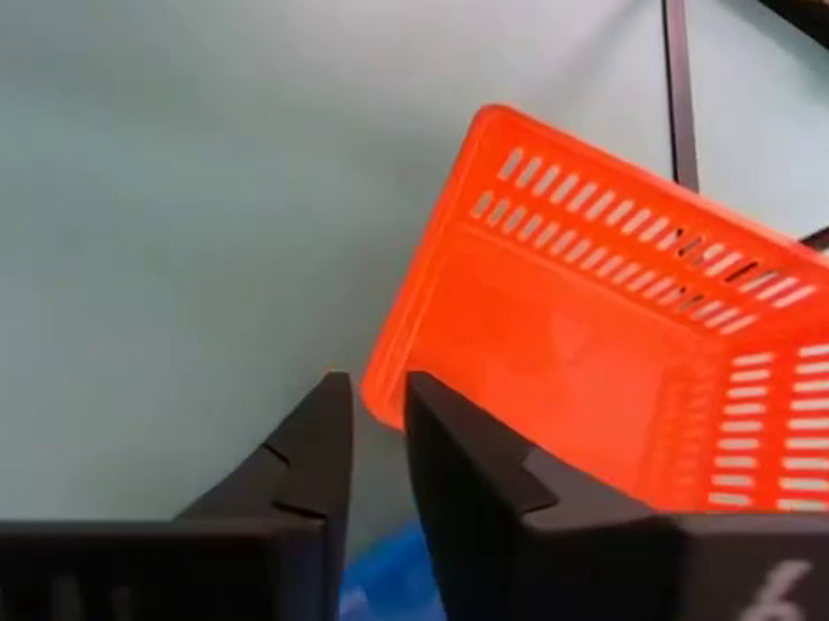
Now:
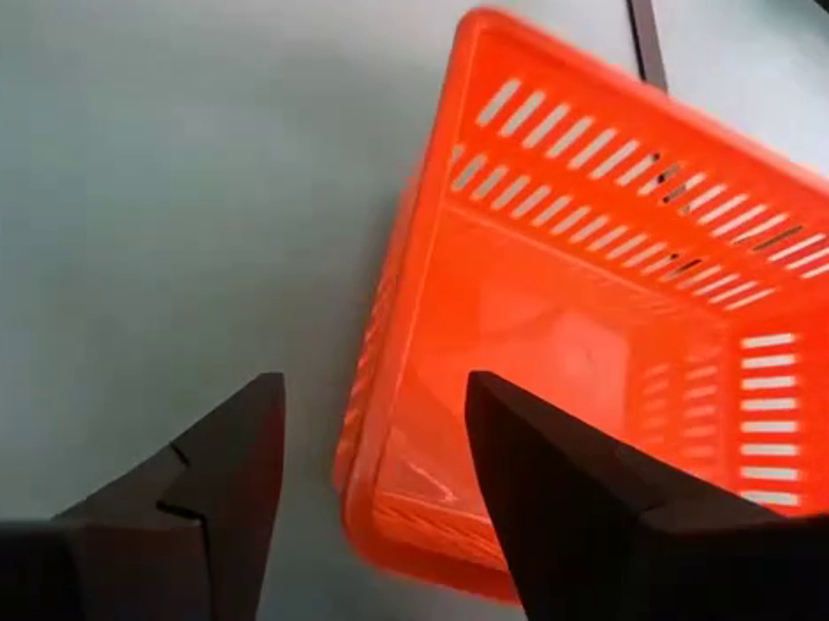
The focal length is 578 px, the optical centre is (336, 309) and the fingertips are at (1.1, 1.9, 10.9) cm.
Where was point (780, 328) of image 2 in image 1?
[762, 348]
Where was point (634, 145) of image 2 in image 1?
[611, 195]
